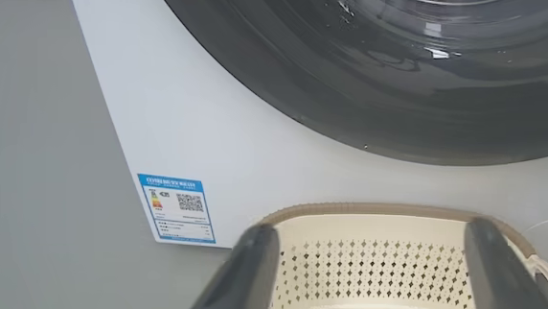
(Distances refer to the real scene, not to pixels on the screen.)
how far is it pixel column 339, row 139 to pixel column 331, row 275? 18.2 centimetres.
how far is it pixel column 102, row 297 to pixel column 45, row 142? 27.6 centimetres.
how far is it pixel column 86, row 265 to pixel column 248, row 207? 20.6 centimetres.
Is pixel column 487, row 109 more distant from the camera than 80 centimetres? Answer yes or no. No.
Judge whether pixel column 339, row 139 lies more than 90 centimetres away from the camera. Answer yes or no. No.
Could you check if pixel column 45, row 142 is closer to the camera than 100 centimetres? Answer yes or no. Yes.
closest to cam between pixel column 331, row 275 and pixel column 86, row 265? Pixel column 331, row 275.
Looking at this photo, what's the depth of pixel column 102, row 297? 55.7 centimetres.
